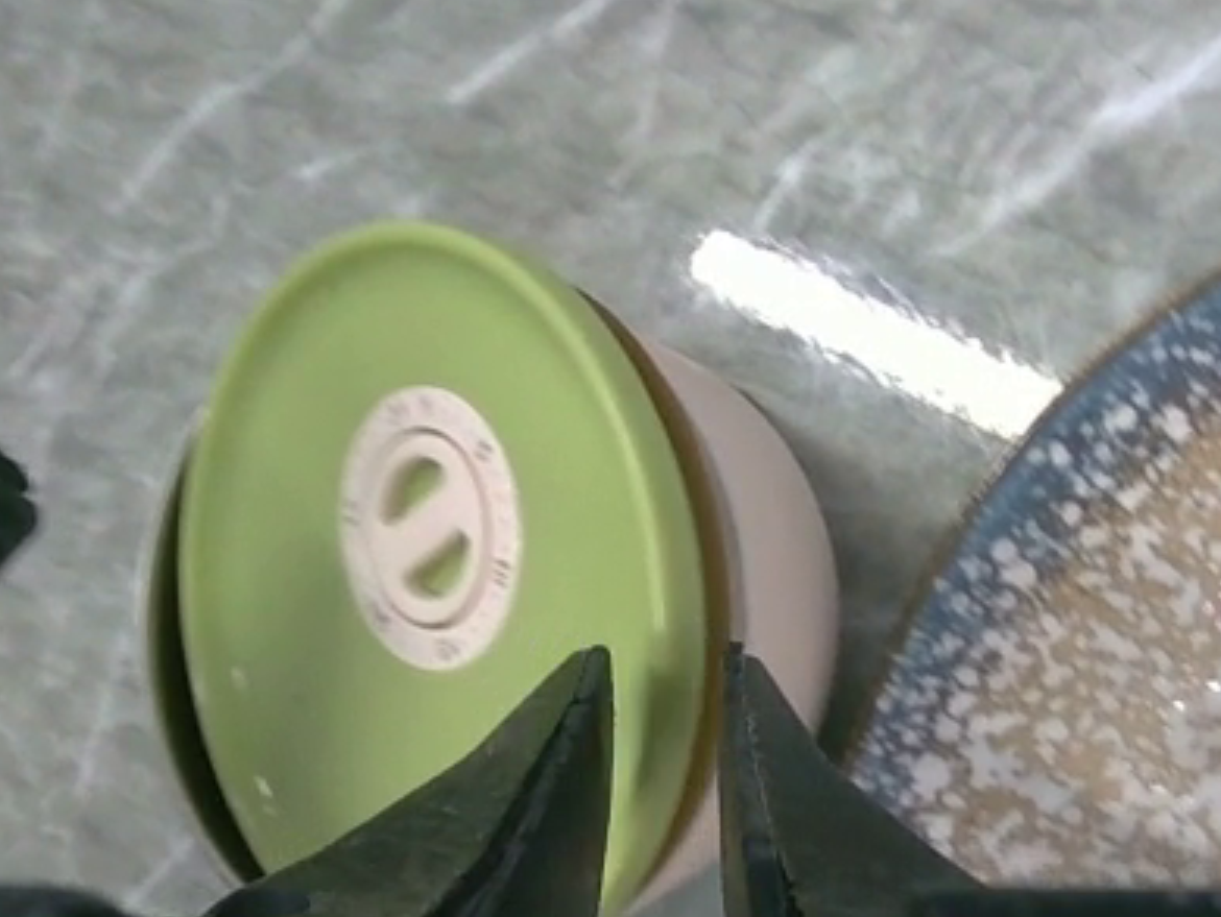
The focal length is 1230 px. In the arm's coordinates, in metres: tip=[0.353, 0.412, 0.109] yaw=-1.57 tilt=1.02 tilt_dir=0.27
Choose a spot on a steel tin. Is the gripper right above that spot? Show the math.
Steel tin: pixel (762, 549)
Where the gripper would land: (679, 682)
Error right in the picture ≈ -0.002 m
Error up in the picture ≈ 0.019 m
Picture right, in the arm's axes = (cos(yaw), sin(yaw)) = (cos(-1.57), sin(-1.57)) = (0.001, -1.000)
Picture up, in the arm's axes = (-sin(yaw), cos(yaw)) = (1.000, 0.001)
Move = error right × picture right + error up × picture up = -0.002 × (0.001, -1.000) + 0.019 × (1.000, 0.001) = (0.019, 0.002) m
Goal = tip + move = (0.353, 0.412) + (0.019, 0.002) = (0.372, 0.414) m
Distance to move = √(0.019² + 0.002²) = 0.019 m
Lined up (within 0.02 m)? 0.019 < 0.02, so yes
